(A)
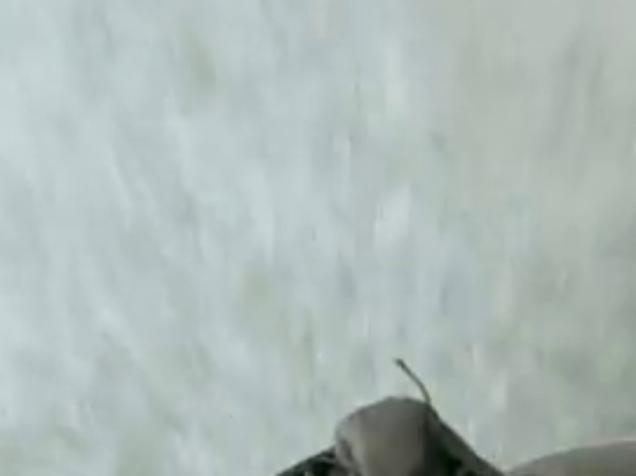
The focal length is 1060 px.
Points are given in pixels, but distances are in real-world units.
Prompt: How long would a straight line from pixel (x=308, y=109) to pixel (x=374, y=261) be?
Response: ~4.9 cm

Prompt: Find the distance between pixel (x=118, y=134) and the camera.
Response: ~30.8 cm

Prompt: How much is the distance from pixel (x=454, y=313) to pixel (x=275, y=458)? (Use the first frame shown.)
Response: ~6.0 cm

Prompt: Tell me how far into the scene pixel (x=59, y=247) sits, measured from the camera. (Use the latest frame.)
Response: ~29.9 cm

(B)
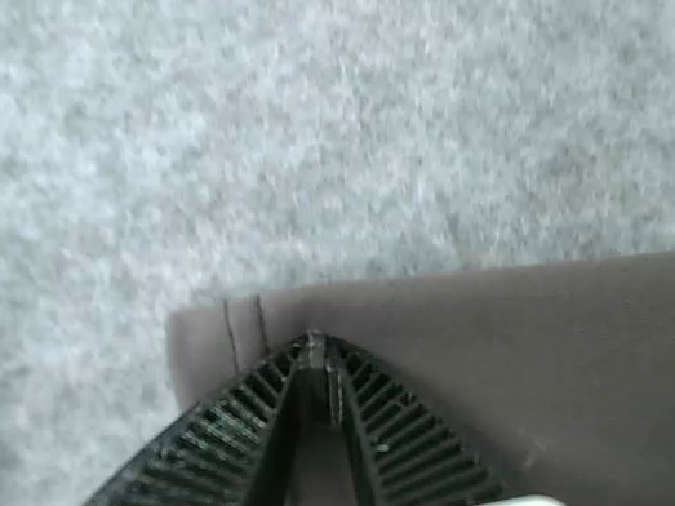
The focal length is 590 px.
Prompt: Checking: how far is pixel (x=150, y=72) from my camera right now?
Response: ~12.7 cm

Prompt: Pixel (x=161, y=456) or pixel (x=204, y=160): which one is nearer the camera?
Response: Pixel (x=161, y=456)

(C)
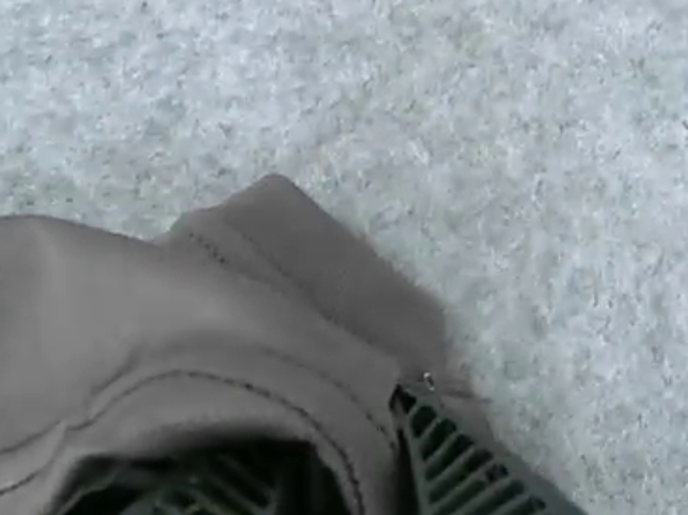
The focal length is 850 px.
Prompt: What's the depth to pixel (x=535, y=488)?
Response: ~9.6 cm

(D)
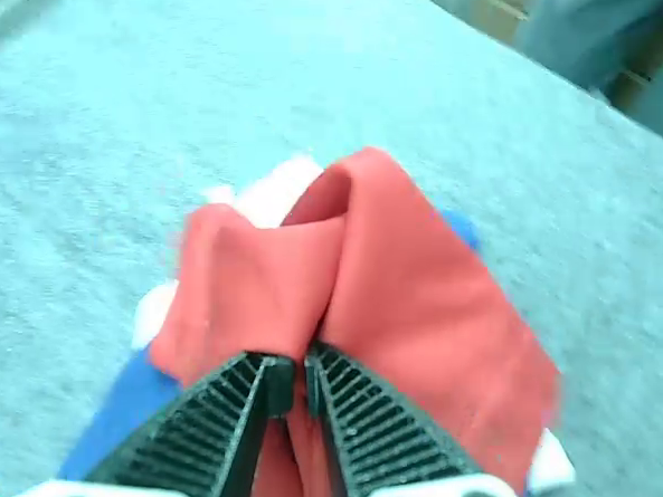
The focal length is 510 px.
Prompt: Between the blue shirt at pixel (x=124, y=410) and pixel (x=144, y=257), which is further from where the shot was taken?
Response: Pixel (x=144, y=257)

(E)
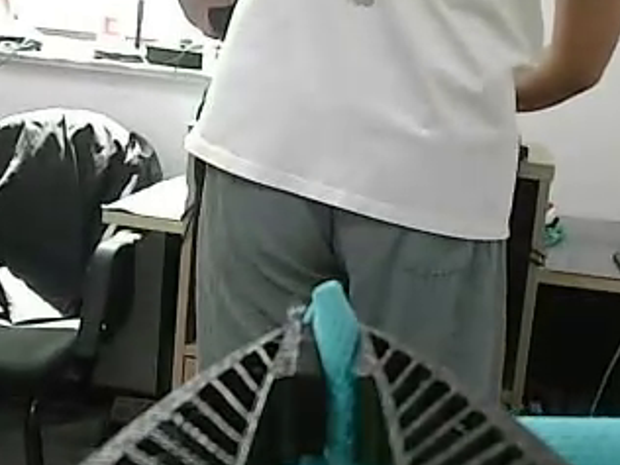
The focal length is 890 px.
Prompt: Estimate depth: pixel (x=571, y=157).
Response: ~209.6 cm

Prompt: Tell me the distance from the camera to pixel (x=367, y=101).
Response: ~85.5 cm

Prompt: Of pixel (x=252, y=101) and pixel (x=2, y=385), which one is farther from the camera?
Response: Pixel (x=2, y=385)

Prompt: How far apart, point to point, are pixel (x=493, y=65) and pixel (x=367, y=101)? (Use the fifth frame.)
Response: ~13.0 cm

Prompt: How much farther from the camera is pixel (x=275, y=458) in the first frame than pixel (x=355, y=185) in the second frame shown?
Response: 15.0 cm

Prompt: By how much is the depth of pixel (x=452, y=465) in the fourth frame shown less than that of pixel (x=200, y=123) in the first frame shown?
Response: 22.2 cm

